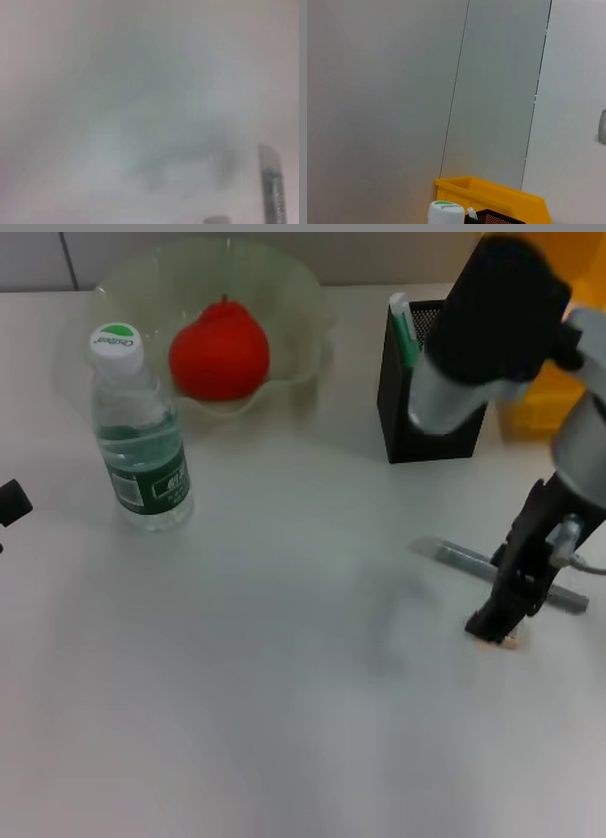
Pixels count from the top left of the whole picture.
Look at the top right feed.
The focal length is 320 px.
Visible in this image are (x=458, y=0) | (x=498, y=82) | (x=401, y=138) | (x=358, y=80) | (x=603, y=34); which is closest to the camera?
(x=358, y=80)

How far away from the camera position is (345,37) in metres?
0.48

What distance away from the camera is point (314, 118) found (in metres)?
0.46

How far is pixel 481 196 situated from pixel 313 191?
298 mm

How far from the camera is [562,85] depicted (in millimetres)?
986

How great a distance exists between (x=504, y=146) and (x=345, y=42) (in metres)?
0.56

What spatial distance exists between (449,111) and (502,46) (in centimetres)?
25.2

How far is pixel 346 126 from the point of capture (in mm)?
500

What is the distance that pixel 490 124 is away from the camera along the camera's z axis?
83.2 cm

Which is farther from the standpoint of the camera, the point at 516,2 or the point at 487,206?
the point at 516,2

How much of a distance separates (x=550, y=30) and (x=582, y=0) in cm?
12.4

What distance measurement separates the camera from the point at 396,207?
61.0 cm

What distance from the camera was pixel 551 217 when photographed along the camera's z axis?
3.168 feet

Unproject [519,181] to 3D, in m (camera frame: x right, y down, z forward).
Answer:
(0.196, 0.215, 1.009)

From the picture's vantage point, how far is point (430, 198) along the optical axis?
683 mm

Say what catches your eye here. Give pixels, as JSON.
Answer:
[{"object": "trash can", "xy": [491, 193]}]

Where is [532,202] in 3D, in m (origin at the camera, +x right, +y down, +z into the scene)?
(0.160, 0.191, 0.690)

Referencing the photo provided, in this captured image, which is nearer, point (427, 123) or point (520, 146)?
point (427, 123)
